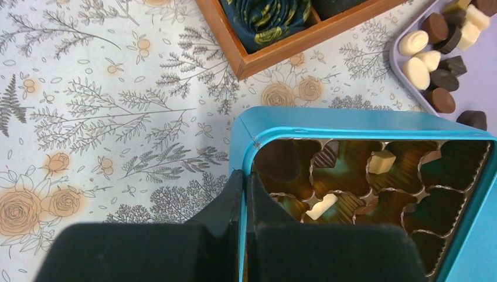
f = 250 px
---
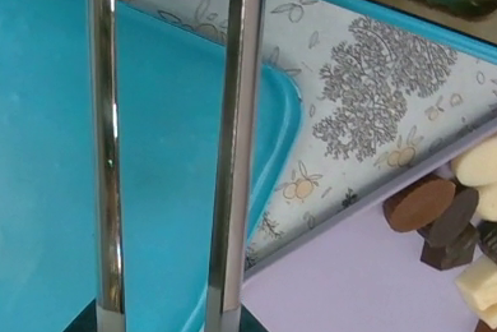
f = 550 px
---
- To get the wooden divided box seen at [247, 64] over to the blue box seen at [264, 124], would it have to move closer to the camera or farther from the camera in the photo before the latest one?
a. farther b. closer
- b
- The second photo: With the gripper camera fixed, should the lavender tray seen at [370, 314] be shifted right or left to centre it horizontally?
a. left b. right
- a
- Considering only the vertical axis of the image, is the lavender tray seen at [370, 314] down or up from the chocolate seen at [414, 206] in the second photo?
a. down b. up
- a
